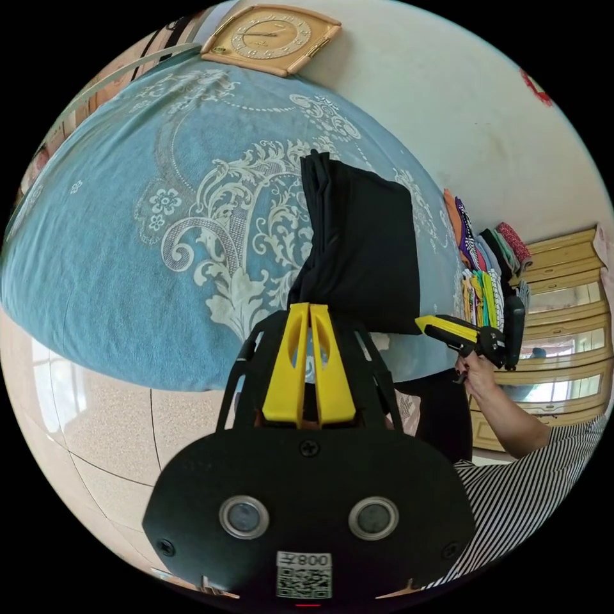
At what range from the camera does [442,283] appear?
68.0cm

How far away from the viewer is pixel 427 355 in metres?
0.529

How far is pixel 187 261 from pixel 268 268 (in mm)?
127

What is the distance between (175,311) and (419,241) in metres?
0.783

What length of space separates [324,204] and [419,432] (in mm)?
929

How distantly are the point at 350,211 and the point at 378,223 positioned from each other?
0.107 m

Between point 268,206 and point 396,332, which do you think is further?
point 396,332

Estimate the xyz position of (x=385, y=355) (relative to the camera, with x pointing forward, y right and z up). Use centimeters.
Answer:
(39.8, 18.7, -10.3)

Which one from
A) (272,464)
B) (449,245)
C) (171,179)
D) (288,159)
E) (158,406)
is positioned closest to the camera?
(272,464)

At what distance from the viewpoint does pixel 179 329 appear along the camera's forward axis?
0.659ft

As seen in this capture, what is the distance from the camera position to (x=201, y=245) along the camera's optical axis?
9.01 inches

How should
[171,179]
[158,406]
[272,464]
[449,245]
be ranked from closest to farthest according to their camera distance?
[272,464] < [171,179] < [158,406] < [449,245]

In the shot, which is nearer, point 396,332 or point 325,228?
point 325,228

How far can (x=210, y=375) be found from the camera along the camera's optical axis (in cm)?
21.7

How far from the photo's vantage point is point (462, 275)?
3.041 ft

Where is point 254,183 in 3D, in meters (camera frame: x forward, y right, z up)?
(0.284, -0.101, 0.245)

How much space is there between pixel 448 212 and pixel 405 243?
1090 millimetres

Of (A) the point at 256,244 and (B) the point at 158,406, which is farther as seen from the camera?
(B) the point at 158,406

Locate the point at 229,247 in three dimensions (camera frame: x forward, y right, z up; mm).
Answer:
(253, -121, 100)

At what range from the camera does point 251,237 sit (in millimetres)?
272

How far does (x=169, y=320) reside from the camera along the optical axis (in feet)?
0.643

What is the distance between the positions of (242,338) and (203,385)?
9.5cm

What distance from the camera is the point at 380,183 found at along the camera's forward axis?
44.4 centimetres
